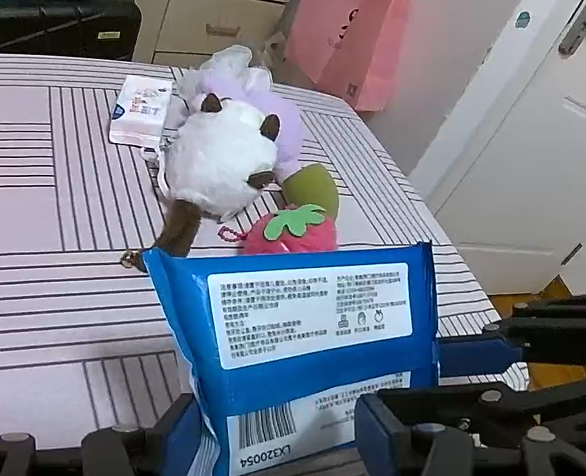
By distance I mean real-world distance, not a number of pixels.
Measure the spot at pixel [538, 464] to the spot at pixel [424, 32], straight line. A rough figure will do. ~1015 mm
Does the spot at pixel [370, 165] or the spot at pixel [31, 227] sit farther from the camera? the spot at pixel [370, 165]
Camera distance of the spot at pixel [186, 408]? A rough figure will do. ~134 mm
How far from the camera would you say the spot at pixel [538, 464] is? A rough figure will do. ~81 mm
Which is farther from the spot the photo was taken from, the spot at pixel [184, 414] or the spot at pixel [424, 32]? the spot at pixel [424, 32]
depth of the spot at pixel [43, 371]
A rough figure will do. ~222 mm
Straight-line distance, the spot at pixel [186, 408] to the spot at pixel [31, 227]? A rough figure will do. ~205 mm
